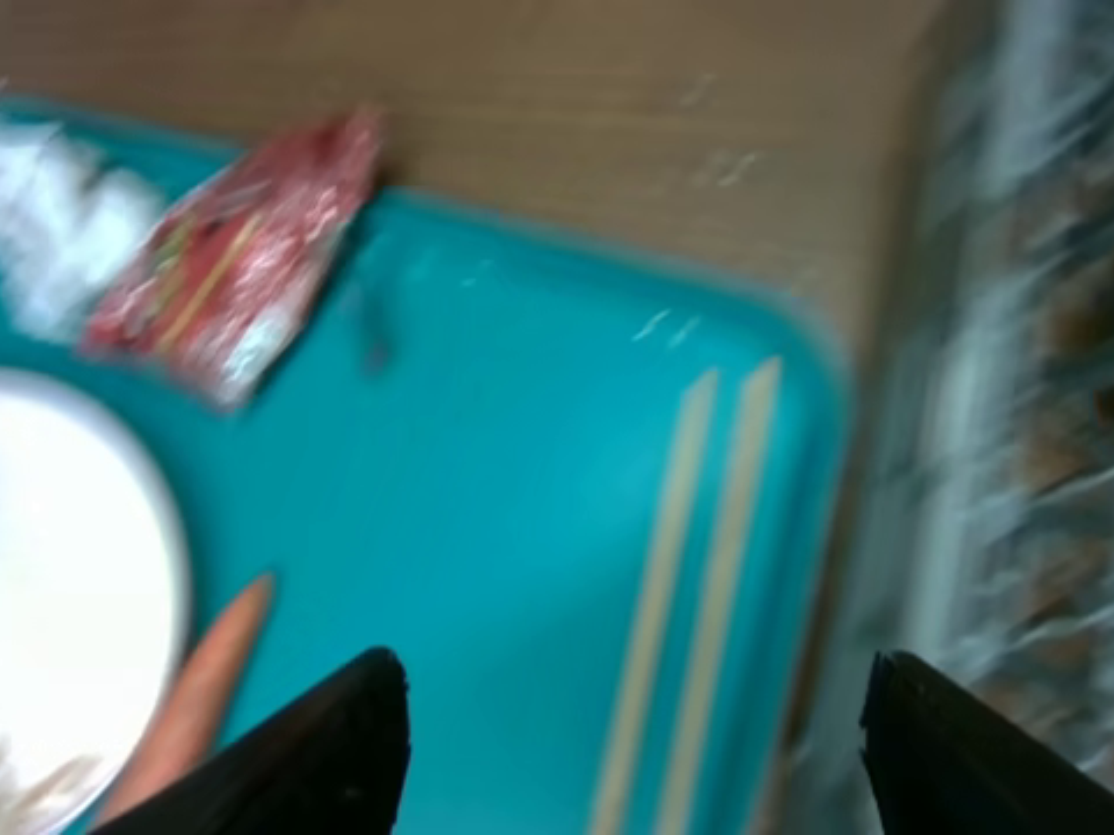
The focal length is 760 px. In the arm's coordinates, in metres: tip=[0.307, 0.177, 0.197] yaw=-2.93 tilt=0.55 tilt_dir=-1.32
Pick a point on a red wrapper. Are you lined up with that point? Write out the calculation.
Red wrapper: at (203, 311)
Going straight down, the gripper lands at: (649, 567)
Error right in the image ≈ -0.177 m
Error up in the image ≈ 0.097 m
Image right, in the arm's axes = (cos(yaw), sin(yaw)) = (cos(-2.93), sin(-2.93)) = (-0.978, -0.210)
Image up, in the arm's axes = (-sin(yaw), cos(yaw)) = (0.210, -0.978)
Move = error right × image right + error up × image up = -0.177 × (-0.978, -0.210) + 0.097 × (0.210, -0.978) = (0.193, -0.058) m
Target = tip + move = (0.307, 0.177) + (0.193, -0.058) = (0.500, 0.119) m
Length of the move = √(0.193² + (-0.058)²) = 0.202 m
Lined up (within 0.02 m)? 0.202 ≥ 0.02, so no
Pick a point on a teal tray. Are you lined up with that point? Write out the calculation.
Teal tray: at (435, 488)
Going straight down, the gripper lands at: (649, 567)
Error right in the image ≈ -0.087 m
Error up in the image ≈ 0.030 m
Image right, in the arm's axes = (cos(yaw), sin(yaw)) = (cos(-2.93), sin(-2.93)) = (-0.978, -0.210)
Image up, in the arm's axes = (-sin(yaw), cos(yaw)) = (0.210, -0.978)
Move = error right × image right + error up × image up = -0.087 × (-0.978, -0.210) + 0.030 × (0.210, -0.978) = (0.091, -0.011) m
Target = tip + move = (0.307, 0.177) + (0.091, -0.011) = (0.398, 0.166) m
Length of the move = √(0.091² + (-0.011)²) = 0.092 m
Lined up (within 0.02 m)? 0.092 ≥ 0.02, so no
